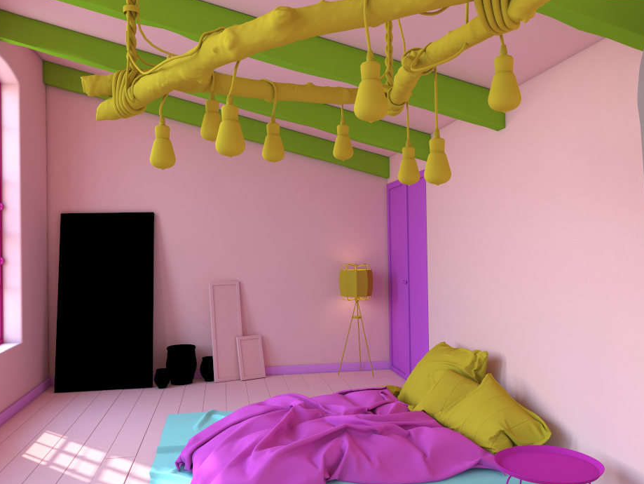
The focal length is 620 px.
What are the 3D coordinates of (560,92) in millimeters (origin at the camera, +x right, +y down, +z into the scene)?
(1618, -1016, 4207)

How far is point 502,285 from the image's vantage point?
514 centimetres

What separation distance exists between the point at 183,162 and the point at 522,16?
6938 millimetres

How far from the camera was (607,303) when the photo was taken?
3.73m

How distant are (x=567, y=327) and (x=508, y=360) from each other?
0.97 metres

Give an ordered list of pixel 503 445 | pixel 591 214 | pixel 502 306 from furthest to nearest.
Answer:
pixel 502 306, pixel 503 445, pixel 591 214

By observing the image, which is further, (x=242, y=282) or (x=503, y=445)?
(x=242, y=282)

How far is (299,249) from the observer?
8.48m

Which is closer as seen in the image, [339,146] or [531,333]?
[339,146]

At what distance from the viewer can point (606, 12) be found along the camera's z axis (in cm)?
299

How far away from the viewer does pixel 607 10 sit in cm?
299

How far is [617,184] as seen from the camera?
3.61 metres

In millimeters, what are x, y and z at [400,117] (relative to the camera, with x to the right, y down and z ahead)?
(818, -1296, 6466)

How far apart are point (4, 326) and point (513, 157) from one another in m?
5.64

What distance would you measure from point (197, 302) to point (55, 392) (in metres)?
2.01

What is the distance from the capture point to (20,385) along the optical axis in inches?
269

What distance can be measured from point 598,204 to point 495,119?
1.46 meters

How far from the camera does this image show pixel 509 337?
5013mm

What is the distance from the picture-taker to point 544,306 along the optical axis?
4.47 meters

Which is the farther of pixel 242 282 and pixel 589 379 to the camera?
pixel 242 282

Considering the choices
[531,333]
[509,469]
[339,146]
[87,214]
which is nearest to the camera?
[339,146]

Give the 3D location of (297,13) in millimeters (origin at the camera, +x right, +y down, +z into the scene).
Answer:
(-75, -695, 1891)

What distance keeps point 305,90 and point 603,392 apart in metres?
2.58
